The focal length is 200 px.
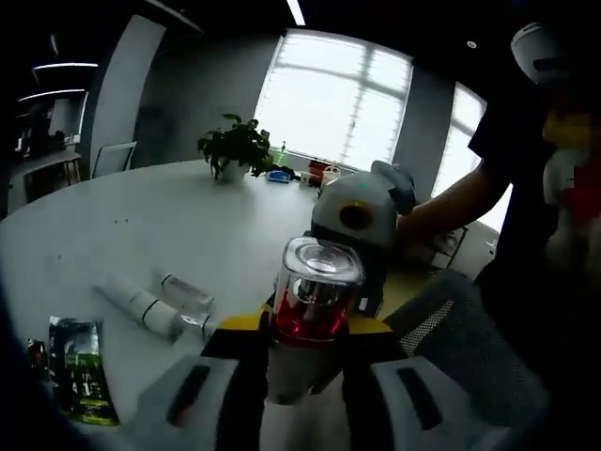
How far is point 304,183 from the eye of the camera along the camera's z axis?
133.4 cm

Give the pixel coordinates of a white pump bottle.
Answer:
(331, 176)

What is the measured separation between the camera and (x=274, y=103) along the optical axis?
2.150 meters

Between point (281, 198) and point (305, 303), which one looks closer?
point (305, 303)

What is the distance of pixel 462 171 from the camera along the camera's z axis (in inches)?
79.92

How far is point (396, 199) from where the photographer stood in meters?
0.151

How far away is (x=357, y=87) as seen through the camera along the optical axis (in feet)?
6.403

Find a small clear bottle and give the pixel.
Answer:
(188, 296)

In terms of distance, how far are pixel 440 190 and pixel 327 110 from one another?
180.7 centimetres

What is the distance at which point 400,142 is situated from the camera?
6.755ft

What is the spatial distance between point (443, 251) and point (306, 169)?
1984 mm

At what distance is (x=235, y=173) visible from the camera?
2.912 ft

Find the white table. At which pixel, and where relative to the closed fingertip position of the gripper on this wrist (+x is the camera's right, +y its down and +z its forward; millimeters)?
[141,226], offset (-402, -45, 243)

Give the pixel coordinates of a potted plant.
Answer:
(230, 150)

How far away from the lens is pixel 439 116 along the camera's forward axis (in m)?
1.837

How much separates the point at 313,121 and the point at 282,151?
2.789 ft

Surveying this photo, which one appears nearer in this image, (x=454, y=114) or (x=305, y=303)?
(x=305, y=303)

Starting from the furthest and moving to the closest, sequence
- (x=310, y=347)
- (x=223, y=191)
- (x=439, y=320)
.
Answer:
(x=223, y=191), (x=439, y=320), (x=310, y=347)

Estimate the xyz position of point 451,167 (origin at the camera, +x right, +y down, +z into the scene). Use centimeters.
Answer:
(197.0, -76.7, 205.1)

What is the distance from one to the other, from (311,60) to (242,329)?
2803 mm

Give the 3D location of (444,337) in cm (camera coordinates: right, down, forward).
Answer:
(18.6, 15.0, 18.2)
